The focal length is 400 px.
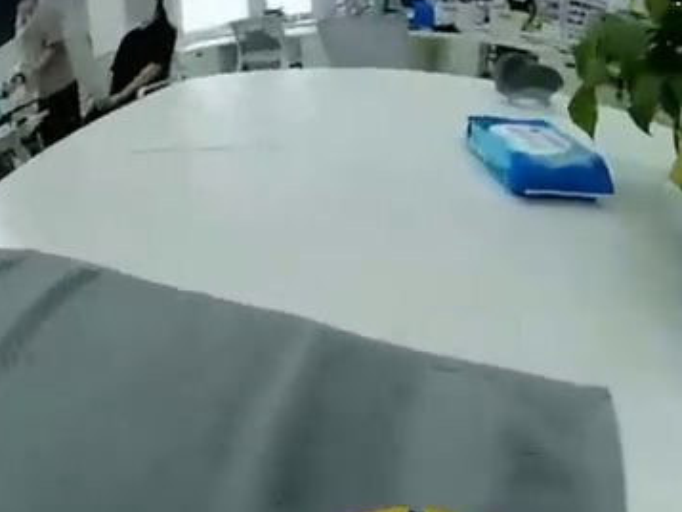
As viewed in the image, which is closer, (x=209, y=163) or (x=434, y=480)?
(x=434, y=480)

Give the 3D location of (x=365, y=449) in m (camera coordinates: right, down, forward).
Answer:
(0.009, 0.081, 0.156)

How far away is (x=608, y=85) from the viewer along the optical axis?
0.32 metres

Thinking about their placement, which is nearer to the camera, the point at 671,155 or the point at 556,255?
the point at 556,255

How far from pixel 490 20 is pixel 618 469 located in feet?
10.72

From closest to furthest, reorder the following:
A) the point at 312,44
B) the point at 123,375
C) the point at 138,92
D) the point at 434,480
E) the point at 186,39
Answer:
the point at 434,480, the point at 123,375, the point at 138,92, the point at 312,44, the point at 186,39

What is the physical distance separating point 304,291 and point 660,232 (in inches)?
12.65

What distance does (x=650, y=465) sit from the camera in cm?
12.5

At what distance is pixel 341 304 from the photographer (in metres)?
0.23

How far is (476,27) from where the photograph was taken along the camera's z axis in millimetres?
2573

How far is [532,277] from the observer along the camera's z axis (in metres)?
0.24

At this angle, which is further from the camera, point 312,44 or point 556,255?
point 312,44

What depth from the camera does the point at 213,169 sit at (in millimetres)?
438

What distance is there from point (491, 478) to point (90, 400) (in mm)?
212

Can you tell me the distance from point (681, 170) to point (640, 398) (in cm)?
21.7

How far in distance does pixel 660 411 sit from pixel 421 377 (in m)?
0.13

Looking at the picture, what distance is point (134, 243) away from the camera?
1.053 ft

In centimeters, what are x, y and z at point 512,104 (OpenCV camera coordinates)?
(29.8, -29.0, 65.5)

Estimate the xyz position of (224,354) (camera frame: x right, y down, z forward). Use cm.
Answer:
(-6.4, 5.1, 20.8)

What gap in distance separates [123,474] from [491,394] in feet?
0.60

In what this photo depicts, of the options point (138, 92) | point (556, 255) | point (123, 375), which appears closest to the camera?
point (123, 375)

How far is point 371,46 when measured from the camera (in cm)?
140.4

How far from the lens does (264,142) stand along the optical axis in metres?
0.50
